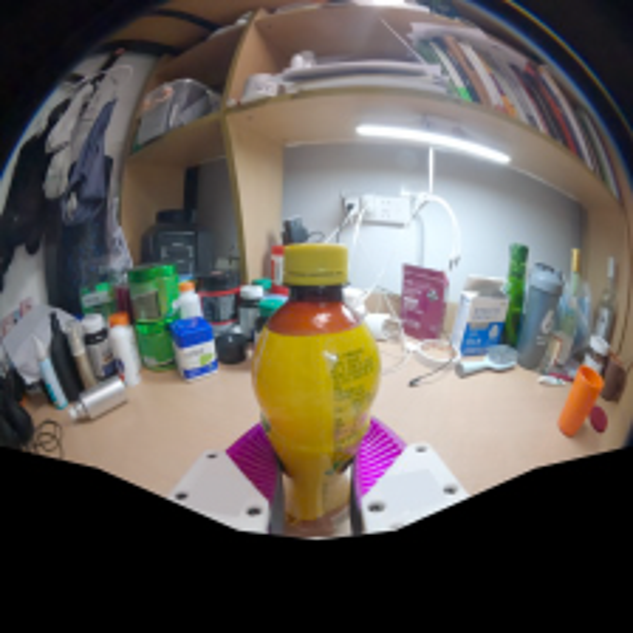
The surface at (x=173, y=476) or the surface at (x=117, y=329), which one's closer?
The surface at (x=173, y=476).
Does this frame include the cluttered desk?
Yep.
what is distance of the red packet to the camera
[centimetres]
49cm.
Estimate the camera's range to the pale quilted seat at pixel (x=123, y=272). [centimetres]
I can't spot any pale quilted seat.
The small white bottle at pixel (x=190, y=306) — depth in centimetres?
42cm.
